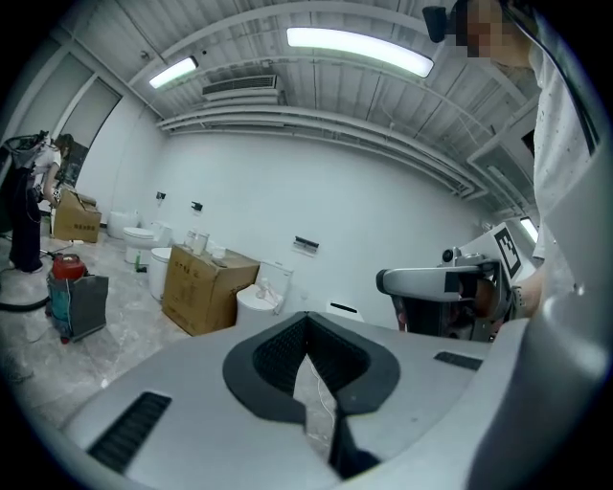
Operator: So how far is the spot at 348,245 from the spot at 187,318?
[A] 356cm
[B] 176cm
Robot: B
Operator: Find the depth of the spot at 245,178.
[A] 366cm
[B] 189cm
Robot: B
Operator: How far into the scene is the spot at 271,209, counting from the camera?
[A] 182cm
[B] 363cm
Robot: A
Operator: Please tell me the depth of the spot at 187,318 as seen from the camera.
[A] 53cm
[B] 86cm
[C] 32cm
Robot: B
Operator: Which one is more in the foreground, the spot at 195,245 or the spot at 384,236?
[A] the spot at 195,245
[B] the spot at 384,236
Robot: A
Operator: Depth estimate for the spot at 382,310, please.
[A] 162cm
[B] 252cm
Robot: A
